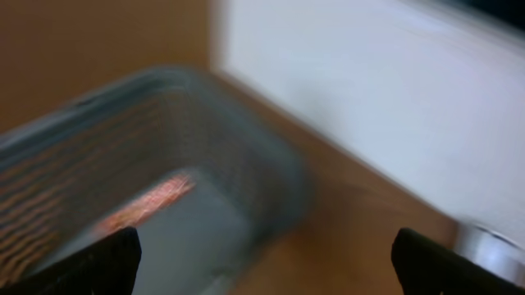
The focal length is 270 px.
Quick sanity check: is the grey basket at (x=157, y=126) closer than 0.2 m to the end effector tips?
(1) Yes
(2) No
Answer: 2
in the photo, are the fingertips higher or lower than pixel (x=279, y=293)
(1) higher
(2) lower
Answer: 1
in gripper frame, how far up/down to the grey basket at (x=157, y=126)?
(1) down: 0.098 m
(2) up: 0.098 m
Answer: 1
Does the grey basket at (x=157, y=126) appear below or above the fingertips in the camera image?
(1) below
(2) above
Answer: 2
